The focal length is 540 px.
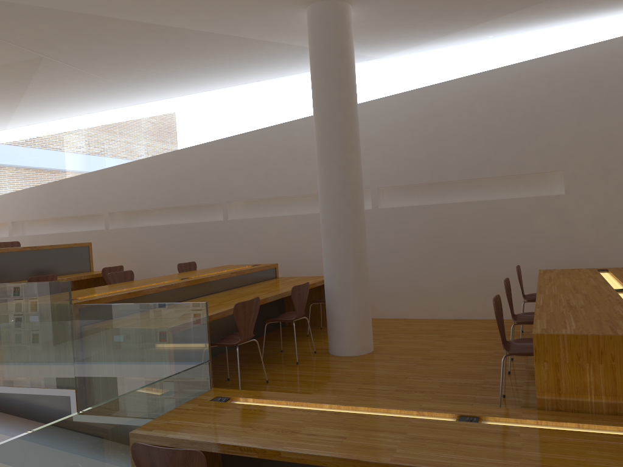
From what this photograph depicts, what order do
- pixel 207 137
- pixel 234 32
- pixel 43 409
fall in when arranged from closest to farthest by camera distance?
1. pixel 43 409
2. pixel 234 32
3. pixel 207 137

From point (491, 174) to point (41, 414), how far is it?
5.08 meters

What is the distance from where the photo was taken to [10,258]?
650 centimetres

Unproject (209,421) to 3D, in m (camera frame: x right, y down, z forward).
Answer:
(-0.53, 0.98, 2.82)

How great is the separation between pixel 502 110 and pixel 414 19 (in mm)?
1512

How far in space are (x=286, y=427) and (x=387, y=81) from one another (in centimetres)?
512

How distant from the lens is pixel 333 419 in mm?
2715

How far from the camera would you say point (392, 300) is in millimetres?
6723

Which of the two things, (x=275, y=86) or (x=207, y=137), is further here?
(x=207, y=137)

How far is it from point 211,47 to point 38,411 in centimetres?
414

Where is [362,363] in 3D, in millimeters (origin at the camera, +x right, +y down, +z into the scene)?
(443, 1125, 4650)

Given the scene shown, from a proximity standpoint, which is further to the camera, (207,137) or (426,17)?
(207,137)

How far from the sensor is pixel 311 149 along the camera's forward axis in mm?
7078

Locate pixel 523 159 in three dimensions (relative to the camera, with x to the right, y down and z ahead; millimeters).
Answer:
(2380, -837, 6057)

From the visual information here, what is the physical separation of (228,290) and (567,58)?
4417 mm

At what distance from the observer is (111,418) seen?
2.73 m

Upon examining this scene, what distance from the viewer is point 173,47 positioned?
20.1 ft

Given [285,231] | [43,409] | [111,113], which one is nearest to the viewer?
[43,409]

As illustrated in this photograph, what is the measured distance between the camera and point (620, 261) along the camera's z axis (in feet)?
18.7

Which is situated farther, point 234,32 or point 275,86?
point 275,86

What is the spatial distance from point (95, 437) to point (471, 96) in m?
5.31

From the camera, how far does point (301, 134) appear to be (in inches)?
281

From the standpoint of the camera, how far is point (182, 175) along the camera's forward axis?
7.91 metres
